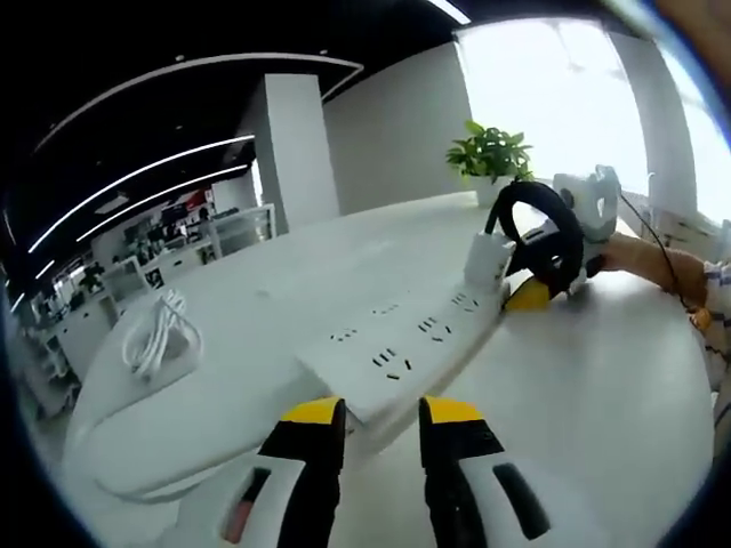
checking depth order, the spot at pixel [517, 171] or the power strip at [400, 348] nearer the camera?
power strip at [400, 348]
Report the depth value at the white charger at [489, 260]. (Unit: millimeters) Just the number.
208
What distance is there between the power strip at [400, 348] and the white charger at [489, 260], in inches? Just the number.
4.8
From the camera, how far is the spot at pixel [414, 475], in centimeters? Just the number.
9.2
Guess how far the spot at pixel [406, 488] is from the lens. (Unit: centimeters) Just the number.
8.6
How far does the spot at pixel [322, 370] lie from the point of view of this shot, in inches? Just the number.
5.7
